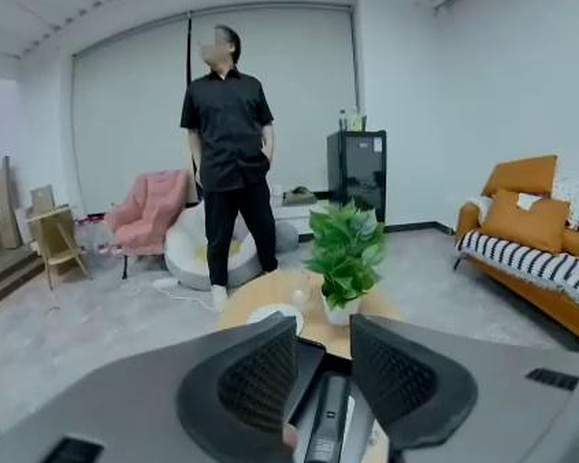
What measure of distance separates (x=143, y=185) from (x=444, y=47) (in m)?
3.654

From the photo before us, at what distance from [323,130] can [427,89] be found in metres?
1.257

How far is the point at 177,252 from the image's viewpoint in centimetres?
153.3

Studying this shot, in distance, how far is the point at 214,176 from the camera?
41.72 inches

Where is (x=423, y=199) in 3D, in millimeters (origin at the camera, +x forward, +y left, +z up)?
(2041, -1519, 358)

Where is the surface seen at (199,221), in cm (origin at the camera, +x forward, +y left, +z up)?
(183.5, 81.5, 8.6)

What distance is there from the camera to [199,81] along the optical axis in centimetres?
91.7

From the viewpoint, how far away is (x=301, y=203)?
2.084 m

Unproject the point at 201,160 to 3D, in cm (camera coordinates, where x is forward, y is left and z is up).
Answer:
(107.4, 48.4, 37.5)

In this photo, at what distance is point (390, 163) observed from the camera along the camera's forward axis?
1918 millimetres

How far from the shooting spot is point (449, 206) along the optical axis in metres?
2.035

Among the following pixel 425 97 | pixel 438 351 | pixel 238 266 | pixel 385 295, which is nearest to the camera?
pixel 438 351

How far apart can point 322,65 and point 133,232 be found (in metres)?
2.362

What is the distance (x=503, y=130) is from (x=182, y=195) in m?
3.005

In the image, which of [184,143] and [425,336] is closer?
[425,336]

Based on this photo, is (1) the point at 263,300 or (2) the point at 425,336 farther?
(1) the point at 263,300

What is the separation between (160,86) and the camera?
5.876 ft

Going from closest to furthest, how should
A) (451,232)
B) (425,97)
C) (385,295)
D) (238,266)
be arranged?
(385,295), (238,266), (425,97), (451,232)

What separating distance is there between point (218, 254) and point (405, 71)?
2.419 meters

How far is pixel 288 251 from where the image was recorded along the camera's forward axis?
6.602ft

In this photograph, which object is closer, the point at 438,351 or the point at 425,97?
the point at 438,351

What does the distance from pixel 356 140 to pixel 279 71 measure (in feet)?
3.892

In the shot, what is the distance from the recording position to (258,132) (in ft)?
3.511
